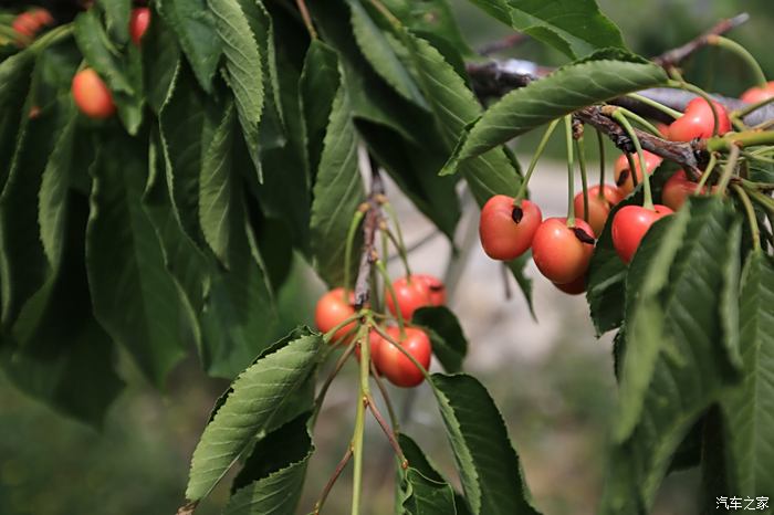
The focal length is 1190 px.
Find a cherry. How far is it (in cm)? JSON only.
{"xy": [563, 249], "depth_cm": 39.6}
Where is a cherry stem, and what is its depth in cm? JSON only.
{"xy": [569, 170], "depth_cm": 40.3}
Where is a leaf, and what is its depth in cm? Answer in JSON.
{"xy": [131, 263], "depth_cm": 49.7}
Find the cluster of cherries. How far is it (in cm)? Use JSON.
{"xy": [581, 234], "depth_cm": 40.0}
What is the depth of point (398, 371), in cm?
44.9
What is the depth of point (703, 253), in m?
0.331
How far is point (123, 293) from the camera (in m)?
0.498
